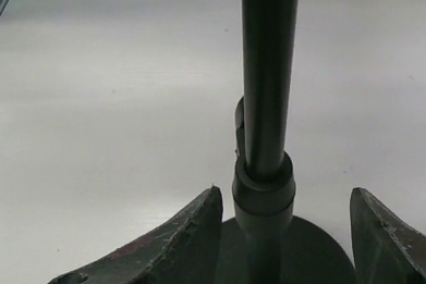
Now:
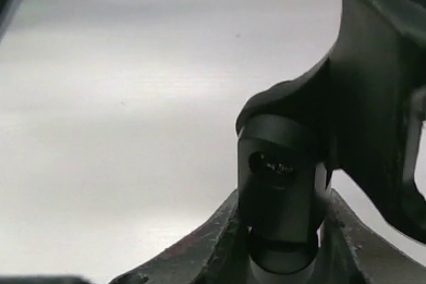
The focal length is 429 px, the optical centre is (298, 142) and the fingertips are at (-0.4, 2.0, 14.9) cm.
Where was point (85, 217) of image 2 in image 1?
[75, 199]
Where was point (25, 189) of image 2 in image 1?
[16, 173]
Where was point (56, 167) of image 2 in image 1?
[47, 152]
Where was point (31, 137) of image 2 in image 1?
[23, 124]
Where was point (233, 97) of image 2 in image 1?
[224, 87]
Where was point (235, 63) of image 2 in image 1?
[227, 56]
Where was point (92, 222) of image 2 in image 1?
[82, 205]
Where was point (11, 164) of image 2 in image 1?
[2, 150]
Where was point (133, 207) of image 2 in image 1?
[124, 190]
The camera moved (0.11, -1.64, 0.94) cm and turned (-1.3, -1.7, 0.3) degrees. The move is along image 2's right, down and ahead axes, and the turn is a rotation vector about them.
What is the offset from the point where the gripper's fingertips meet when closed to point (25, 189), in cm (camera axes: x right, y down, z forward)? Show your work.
In image 1: (16, 173)
Lens distortion: small
With the camera's turn undone = (16, 173) rotated by (1.3, 1.7, -0.3) degrees = (34, 164)
Disparity in y = 164 − 189 = -25 px
Pixels from centre = 164 − 142 = 22 px
Depth = (focal length × move down − pixels from centre × move ahead) ÷ disparity = (429 × (-1.64) − 22 × 0.94) ÷ (-25) = (-703.56 − 20.68) ÷ (-25) = -724.24 ÷ (-25) = 29.0 cm
Right of the camera ≈ -18.7 cm
Down from the camera ≈ 3.2 cm
Offset = (right, down, depth) − fingertips = (-18.7, 3.2, 29.0) − (-0.4, 2.0, 14.9) = (-18.3, 1.2, 14.1) cm
Between the fingers? no
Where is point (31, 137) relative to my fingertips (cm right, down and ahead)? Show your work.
In image 1: (23, 124)
Lens distortion: small
With the camera's turn undone = (23, 124) rotated by (1.3, 1.7, -0.3) degrees = (40, 116)
Disparity in y = 116 − 137 = -21 px
Pixels from centre = 116 − 142 = -26 px
Depth = (focal length × move down − pixels from centre × move ahead) ÷ disparity = (429 × (-1.64) − (-26) × 0.94) ÷ (-21) = (-703.56 − (-24.44)) ÷ (-21) = -679.12 ÷ (-21) = 32.3 cm
Right of the camera ≈ -20.4 cm
Down from the camera ≈ -0.4 cm
Offset = (right, down, depth) − fingertips = (-20.4, -0.4, 32.3) − (-0.4, 2.0, 14.9) = (-20.0, -2.4, 17.4) cm
Between the fingers? no
